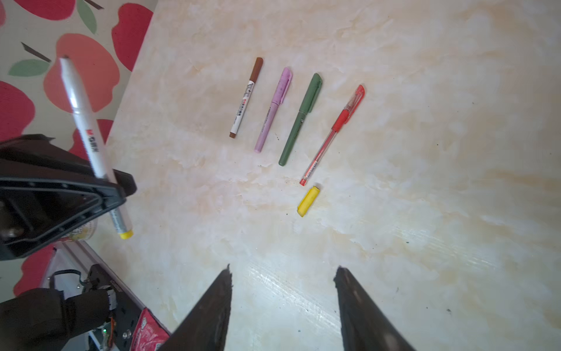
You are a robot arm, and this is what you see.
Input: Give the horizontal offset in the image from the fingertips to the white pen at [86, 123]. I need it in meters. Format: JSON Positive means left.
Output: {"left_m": 0.125}
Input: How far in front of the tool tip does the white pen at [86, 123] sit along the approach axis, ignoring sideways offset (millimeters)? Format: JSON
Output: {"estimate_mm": 64}
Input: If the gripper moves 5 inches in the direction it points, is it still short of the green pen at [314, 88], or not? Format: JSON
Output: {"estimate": true}
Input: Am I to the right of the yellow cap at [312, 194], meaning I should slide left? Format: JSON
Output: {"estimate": false}
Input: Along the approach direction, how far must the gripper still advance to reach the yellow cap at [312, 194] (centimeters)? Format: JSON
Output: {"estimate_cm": 15.9}
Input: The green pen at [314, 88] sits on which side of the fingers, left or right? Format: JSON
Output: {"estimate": "right"}
